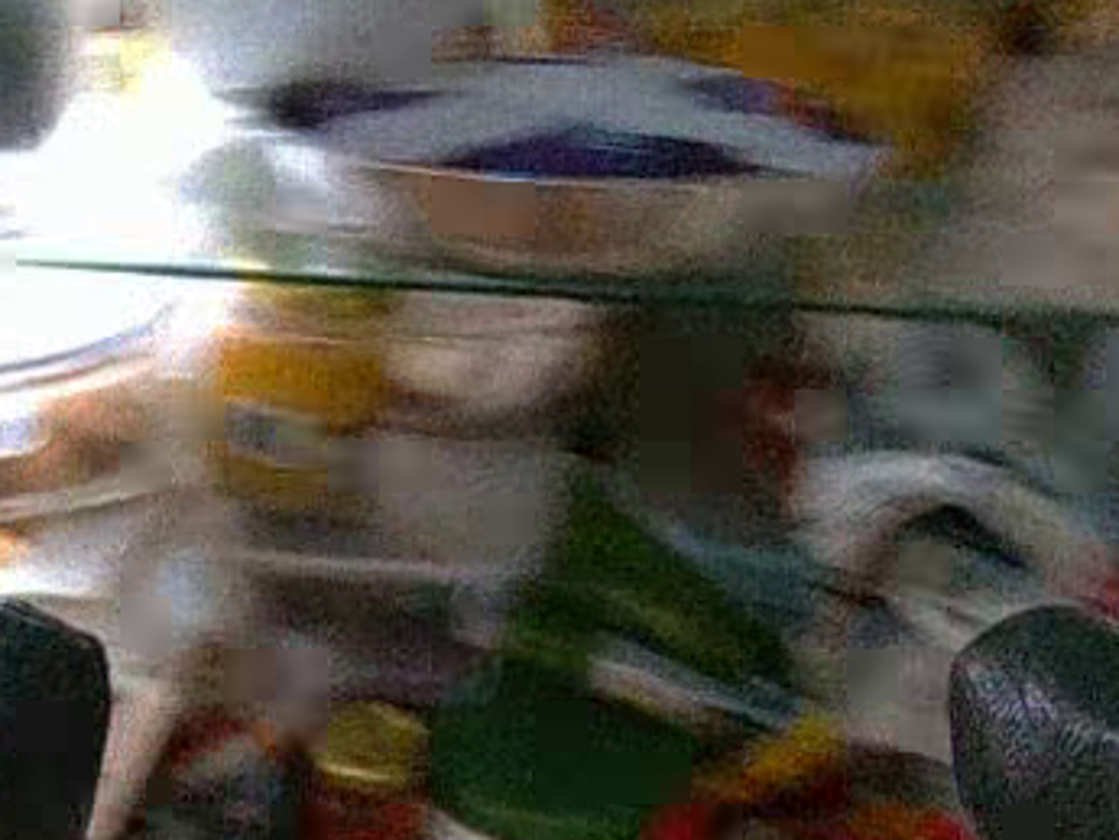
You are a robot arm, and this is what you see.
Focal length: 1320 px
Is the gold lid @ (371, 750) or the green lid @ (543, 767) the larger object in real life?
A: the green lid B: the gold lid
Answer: A
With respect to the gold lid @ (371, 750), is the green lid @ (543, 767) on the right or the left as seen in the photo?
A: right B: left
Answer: A
